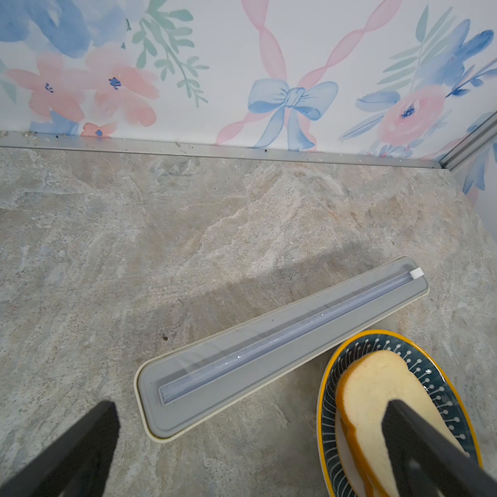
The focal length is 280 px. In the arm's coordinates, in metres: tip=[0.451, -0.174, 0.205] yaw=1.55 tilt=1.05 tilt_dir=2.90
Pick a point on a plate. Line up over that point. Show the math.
Plate: pixel (342, 478)
Spot straight below the gripper: (190, 421)
Offset right in the image ~ 0.148 m
Offset up in the image ~ -0.041 m
Image right, in the arm's axes = (cos(yaw), sin(yaw)) = (cos(1.55), sin(1.55)) = (0.021, 1.000)
Image up, in the arm's axes = (-sin(yaw), cos(yaw)) = (-1.000, 0.021)
Move = offset right * image right + offset up * image up = 0.148 * (0.021, 1.000) + (-0.041) * (-1.000, 0.021) = (0.044, 0.147) m
Target = tip + move = (0.451, -0.174) + (0.044, 0.147) = (0.495, -0.027) m
Length of the move = sqrt(0.044**2 + 0.147**2) = 0.153 m
Lined up before the move (within 0.02 m)? 0.153 >= 0.02, so no
